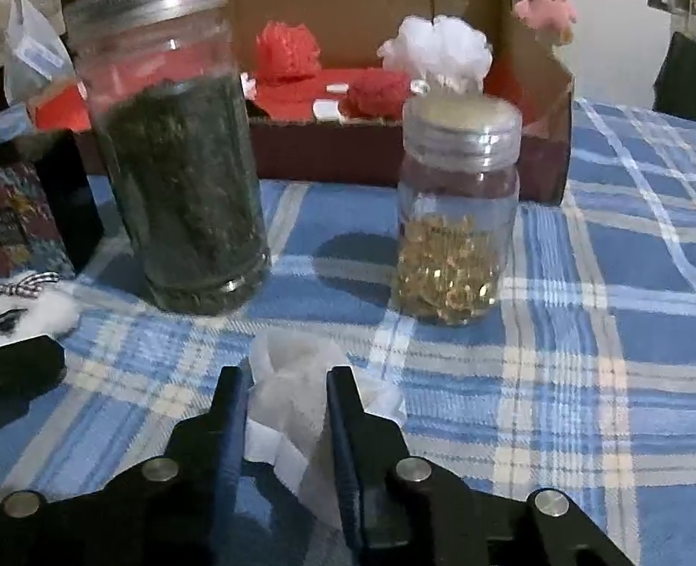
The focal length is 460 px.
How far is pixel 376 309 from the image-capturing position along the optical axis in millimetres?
179

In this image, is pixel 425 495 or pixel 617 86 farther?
pixel 617 86

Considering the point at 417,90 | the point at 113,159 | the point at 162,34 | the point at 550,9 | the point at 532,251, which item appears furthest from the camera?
the point at 550,9

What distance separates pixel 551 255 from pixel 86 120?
0.345m

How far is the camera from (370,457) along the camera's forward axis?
8.7 cm

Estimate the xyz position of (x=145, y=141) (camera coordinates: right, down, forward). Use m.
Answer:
(-0.063, -0.045, 0.130)

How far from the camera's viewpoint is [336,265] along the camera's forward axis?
0.658ft

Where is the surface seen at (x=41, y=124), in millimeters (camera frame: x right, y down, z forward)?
(-220, -116, 264)

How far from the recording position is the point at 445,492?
74 mm

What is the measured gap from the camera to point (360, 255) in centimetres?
20.6

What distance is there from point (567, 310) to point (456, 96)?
94 mm

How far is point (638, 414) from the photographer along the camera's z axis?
0.131 m

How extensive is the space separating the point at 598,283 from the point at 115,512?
19.7 centimetres

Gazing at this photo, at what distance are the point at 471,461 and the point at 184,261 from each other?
120 millimetres

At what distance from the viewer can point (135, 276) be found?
19.8cm

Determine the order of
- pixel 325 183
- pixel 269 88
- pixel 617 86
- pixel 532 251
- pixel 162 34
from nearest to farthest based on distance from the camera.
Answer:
pixel 162 34, pixel 532 251, pixel 325 183, pixel 269 88, pixel 617 86

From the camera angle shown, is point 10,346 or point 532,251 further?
point 532,251

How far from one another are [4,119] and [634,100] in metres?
1.503

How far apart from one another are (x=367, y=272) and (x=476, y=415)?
0.082m

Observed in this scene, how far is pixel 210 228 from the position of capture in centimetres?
15.7

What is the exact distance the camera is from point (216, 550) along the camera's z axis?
6.6 centimetres

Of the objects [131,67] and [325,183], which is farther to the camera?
[325,183]

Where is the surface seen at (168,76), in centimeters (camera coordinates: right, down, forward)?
(-5.2, -6.2, 12.0)
